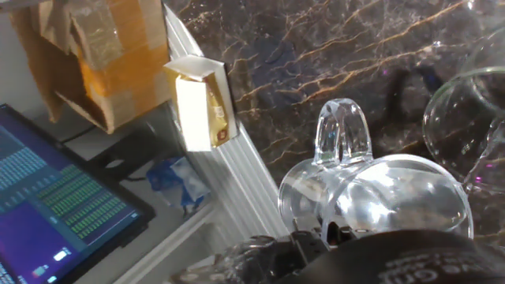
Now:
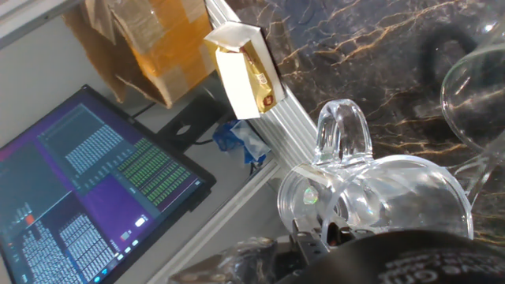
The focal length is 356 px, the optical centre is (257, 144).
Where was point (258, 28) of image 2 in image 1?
[222, 63]
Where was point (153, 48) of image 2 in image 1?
[107, 66]
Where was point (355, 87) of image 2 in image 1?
[312, 128]
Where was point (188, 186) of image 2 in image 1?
[123, 218]
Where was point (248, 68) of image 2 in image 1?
[208, 99]
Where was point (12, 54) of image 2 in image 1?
out of view
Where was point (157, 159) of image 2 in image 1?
[87, 188]
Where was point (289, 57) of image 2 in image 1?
[249, 94]
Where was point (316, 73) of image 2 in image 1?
[274, 112]
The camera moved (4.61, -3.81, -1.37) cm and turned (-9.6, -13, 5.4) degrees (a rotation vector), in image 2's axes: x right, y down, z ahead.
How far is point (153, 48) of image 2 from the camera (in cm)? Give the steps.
Same point in image 1: (107, 66)
Lens distortion: small
With the camera's turn undone = (107, 66) rotated by (9.6, 13, -5.4) degrees = (181, 19)
Parallax in y = 19 - 48 = -29 px
Pixels from centre = 19 - 144 = -125 px
Depth = (focal length · move down - pixels from centre · move ahead) / parallax = (356 · (-3.81) - (-125) · (-1.37)) / (-29) = (-1356.36 - 171.25) / (-29) = -1527.61 / (-29) = 52.7 cm
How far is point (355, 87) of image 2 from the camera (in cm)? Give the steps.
Same point in image 1: (312, 128)
Lens distortion: small
With the camera's turn undone = (312, 128) rotated by (9.6, 13, -5.4) degrees = (397, 54)
Parallax in x = 397 - 355 = 42 px
Pixels from centre = 397 - 257 = 140 px
Depth = (focal length · move right - pixels from centre · move ahead) / parallax = (356 · 4.61 - 140 · (-1.37)) / 42 = (1641.16 - (-191.8)) / 42 = 1832.96 / 42 = 43.6 cm
